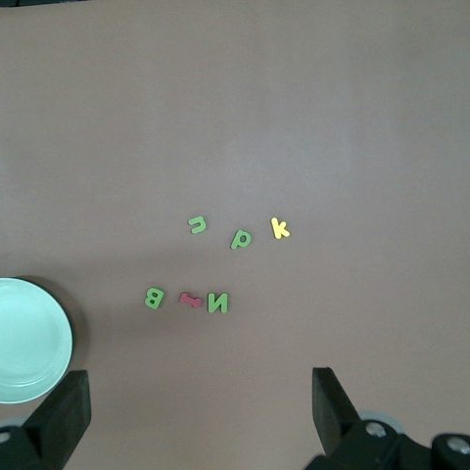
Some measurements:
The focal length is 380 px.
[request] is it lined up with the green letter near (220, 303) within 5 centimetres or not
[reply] no
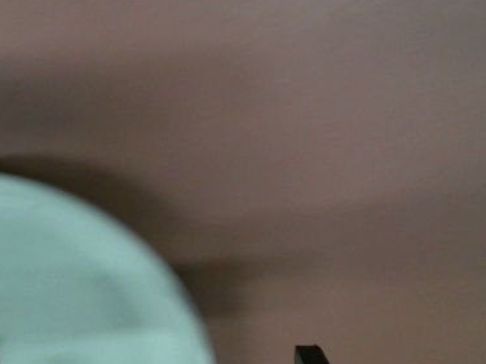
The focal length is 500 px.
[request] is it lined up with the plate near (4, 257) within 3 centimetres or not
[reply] no
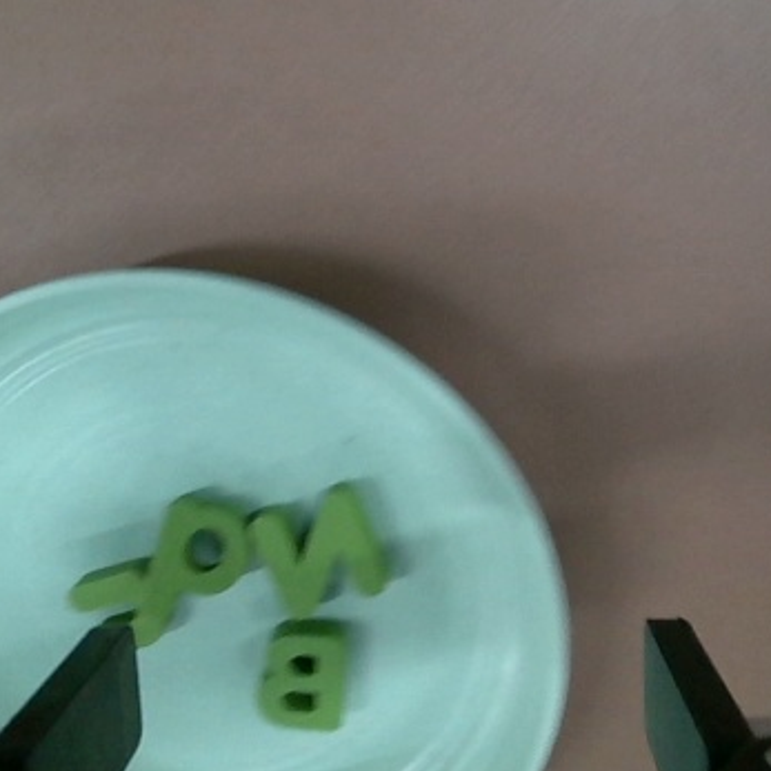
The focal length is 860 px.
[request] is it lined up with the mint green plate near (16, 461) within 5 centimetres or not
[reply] no
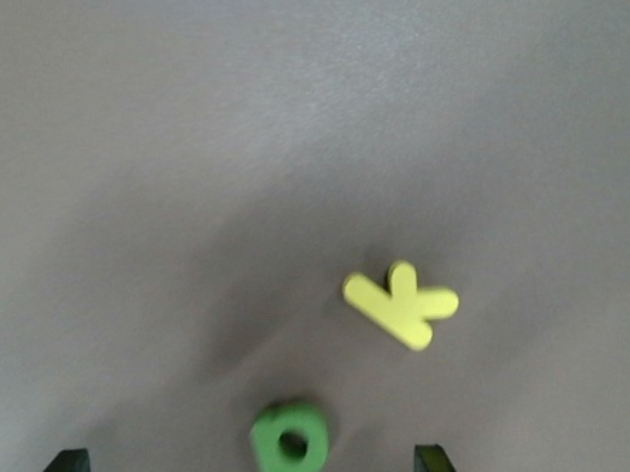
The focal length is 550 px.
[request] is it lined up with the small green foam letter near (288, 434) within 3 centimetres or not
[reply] yes
